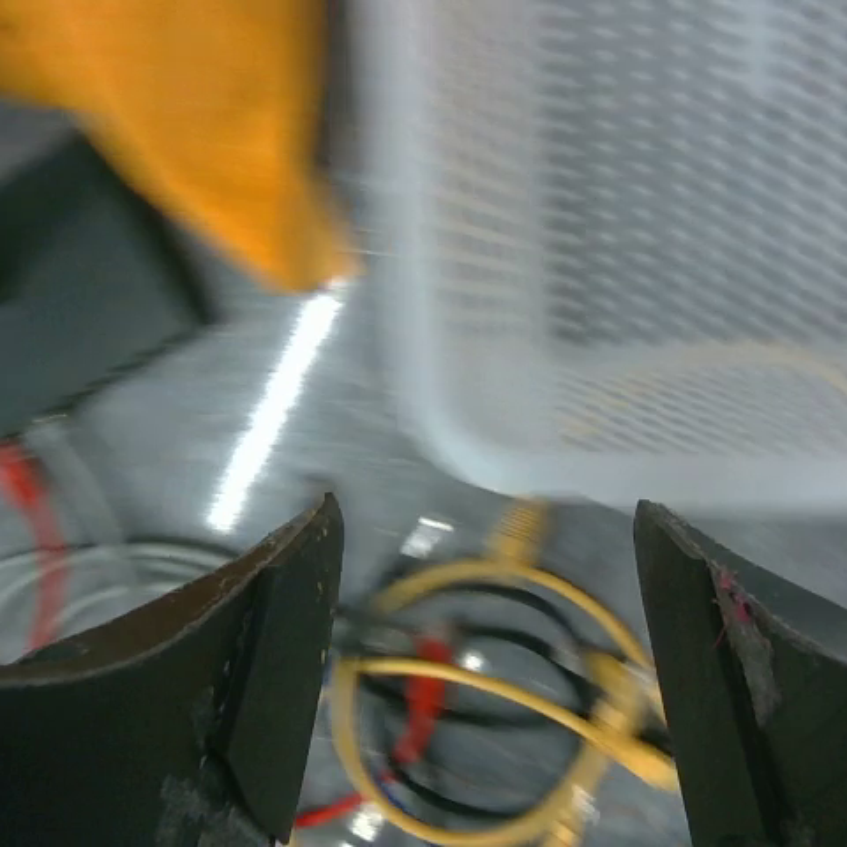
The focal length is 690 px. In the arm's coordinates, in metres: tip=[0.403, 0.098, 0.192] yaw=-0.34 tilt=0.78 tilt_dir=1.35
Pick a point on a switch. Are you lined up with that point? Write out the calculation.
Switch: pixel (43, 300)
Spot straight below the gripper: (518, 468)
Gap right in the image ≈ -0.232 m
Gap up in the image ≈ 0.066 m
Image right, in the arm's axes = (cos(yaw), sin(yaw)) = (cos(-0.34), sin(-0.34)) = (0.943, -0.333)
Image up, in the arm's axes = (-sin(yaw), cos(yaw)) = (0.333, 0.943)
Move = gap right × image right + gap up × image up = -0.232 × (0.943, -0.333) + 0.066 × (0.333, 0.943) = (-0.197, 0.139) m
New position = tip + move = (0.403, 0.098) + (-0.197, 0.139) = (0.206, 0.237) m
Distance to move = √((-0.197)² + 0.139²) = 0.241 m
Lined up (within 0.02 m)? 0.241 ≥ 0.02, so no
